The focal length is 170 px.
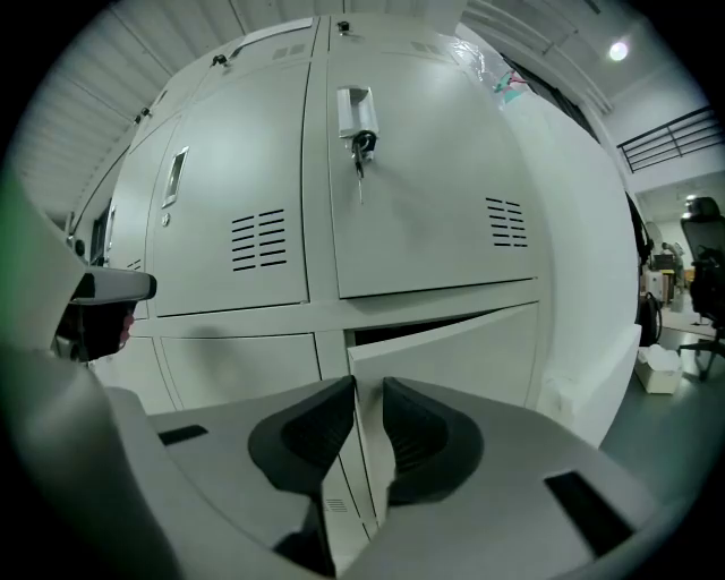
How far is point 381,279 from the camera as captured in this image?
166 millimetres

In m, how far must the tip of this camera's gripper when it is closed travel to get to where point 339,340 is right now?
0.077

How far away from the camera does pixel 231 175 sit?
165 mm

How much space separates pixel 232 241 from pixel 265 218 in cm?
5.1

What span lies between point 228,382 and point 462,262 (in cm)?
32.7

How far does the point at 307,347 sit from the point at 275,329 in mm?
41

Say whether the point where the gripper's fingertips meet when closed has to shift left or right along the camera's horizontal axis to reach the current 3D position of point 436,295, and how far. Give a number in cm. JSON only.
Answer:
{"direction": "right", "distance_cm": 8.3}

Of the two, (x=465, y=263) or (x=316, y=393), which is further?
(x=465, y=263)

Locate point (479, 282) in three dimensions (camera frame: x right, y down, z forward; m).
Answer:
(0.131, -0.011, 0.176)

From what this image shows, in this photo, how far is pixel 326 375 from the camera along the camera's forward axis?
0.594ft

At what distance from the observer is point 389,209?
164 mm

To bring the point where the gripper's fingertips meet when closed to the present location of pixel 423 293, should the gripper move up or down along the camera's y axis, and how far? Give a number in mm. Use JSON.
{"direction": "up", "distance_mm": 51}

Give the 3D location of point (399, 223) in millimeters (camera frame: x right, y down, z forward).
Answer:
(34, -70, 166)

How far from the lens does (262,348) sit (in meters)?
0.175

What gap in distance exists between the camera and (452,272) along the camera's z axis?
17.2cm

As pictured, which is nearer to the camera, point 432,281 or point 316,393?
point 316,393

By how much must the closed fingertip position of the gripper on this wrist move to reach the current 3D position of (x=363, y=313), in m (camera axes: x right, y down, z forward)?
(0.004, -0.031, 0.072)

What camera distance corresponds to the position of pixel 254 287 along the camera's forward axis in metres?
0.174

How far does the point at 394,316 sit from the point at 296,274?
0.375 feet

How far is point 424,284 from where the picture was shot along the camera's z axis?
0.170 m

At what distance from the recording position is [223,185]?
0.165 meters

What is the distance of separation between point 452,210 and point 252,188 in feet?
0.784

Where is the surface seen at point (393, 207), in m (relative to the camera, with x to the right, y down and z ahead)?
(0.028, -0.087, 0.165)

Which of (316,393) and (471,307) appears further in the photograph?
(471,307)

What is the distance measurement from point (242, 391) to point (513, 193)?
45.7cm
